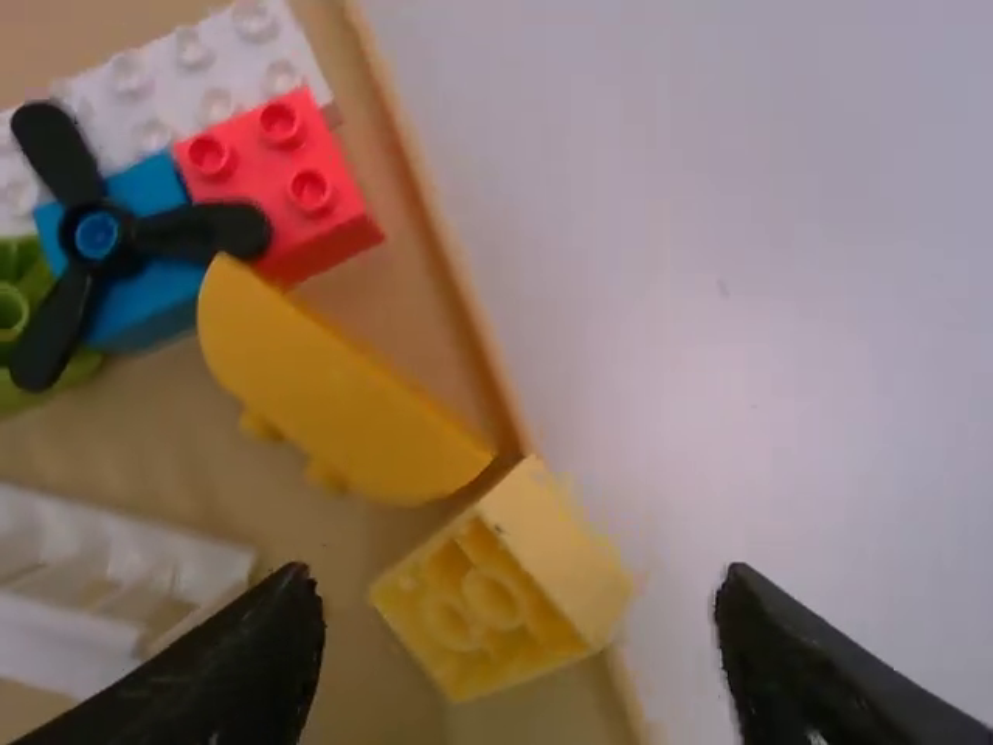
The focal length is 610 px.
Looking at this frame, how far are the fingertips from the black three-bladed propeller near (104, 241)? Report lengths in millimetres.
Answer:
108
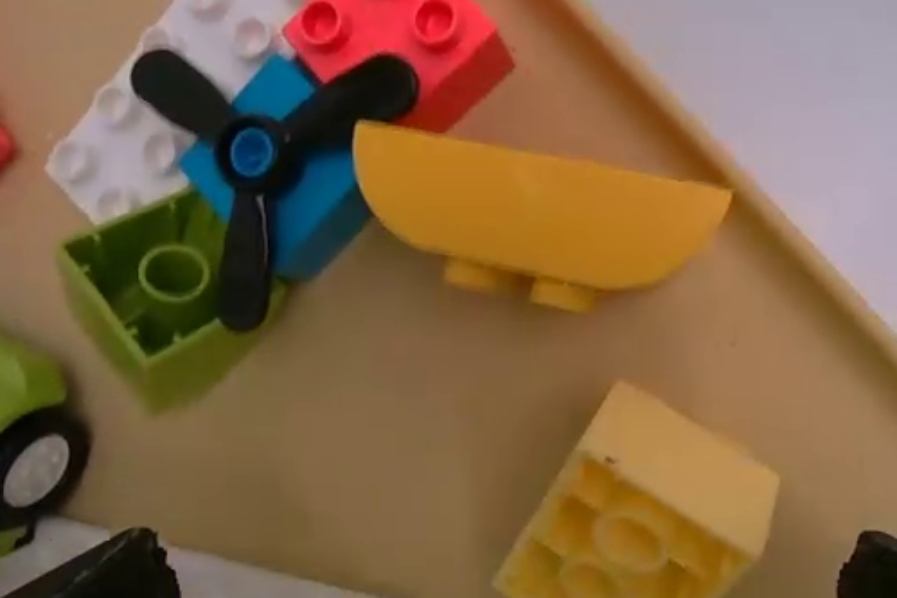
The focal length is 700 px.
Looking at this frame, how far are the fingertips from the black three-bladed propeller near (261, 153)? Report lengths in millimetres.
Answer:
90
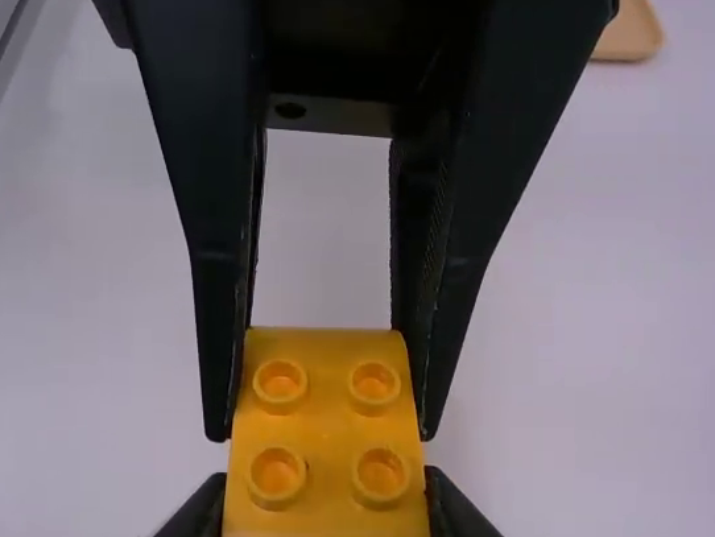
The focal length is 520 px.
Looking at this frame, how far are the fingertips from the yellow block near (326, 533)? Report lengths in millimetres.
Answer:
17
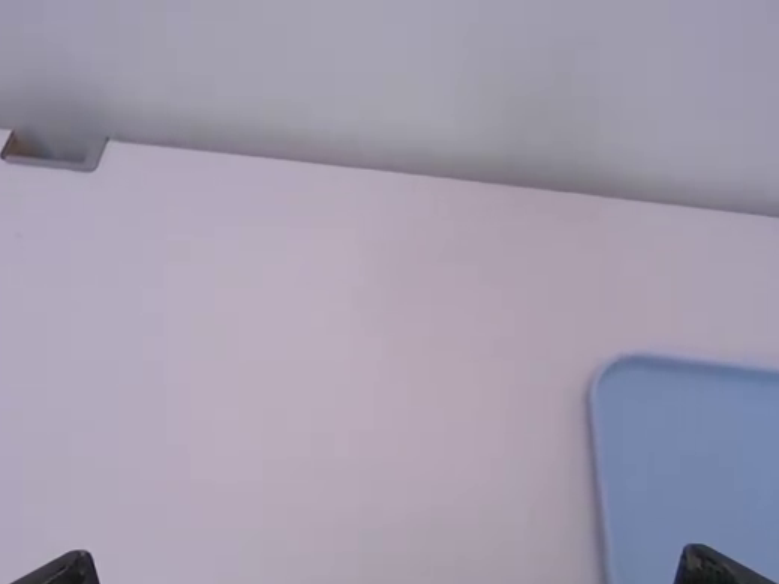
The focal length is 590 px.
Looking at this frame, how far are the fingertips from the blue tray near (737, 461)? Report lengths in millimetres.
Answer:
314
